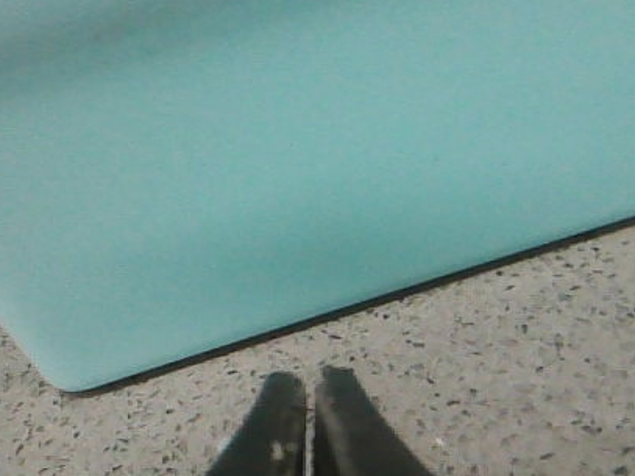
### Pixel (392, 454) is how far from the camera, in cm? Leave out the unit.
8.6

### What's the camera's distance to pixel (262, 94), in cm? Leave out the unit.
15.3

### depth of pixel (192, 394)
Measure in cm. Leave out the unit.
18.5

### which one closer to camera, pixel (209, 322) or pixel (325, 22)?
pixel (325, 22)

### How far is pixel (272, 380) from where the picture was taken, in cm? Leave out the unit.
10.6

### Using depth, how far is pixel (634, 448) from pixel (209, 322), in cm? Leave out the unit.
9.6

